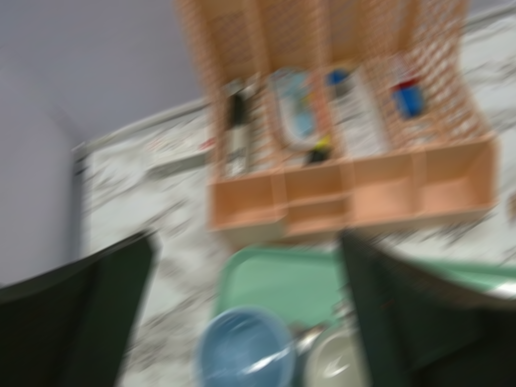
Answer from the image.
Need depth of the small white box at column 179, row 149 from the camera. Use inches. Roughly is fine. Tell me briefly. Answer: Close to 19 inches.
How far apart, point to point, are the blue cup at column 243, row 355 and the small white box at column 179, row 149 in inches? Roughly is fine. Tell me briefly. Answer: It's about 12 inches.
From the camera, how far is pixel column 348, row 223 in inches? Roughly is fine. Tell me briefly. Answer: Around 16 inches.
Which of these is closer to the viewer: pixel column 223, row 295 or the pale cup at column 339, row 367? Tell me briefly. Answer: The pale cup at column 339, row 367 is the nearer one.
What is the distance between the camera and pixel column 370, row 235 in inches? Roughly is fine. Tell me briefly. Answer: Pixel column 370, row 235 sits about 16 inches away.
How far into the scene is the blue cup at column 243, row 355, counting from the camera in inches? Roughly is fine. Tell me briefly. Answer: I'd say 14 inches.
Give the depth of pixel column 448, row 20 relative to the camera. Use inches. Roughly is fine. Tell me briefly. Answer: The depth is 15 inches.
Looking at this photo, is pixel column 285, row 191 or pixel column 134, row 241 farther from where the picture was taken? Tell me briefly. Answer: Pixel column 285, row 191 is further away.
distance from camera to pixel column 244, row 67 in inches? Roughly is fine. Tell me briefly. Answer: Around 21 inches.
